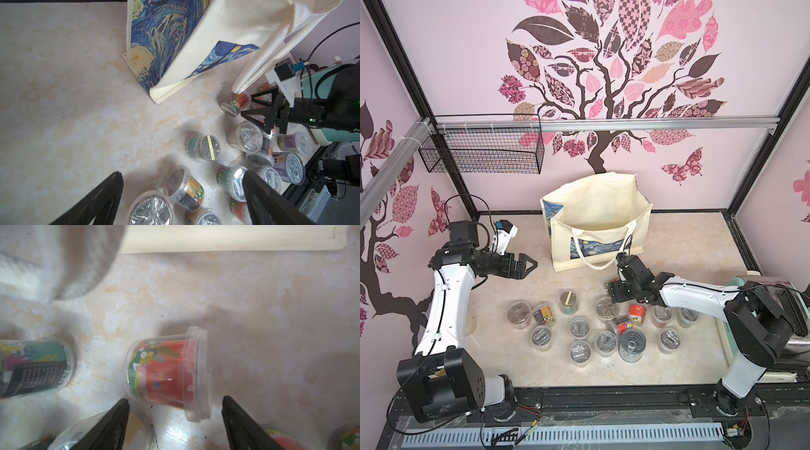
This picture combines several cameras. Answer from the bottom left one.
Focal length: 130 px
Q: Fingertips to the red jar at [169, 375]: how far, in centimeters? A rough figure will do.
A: 2 centimeters
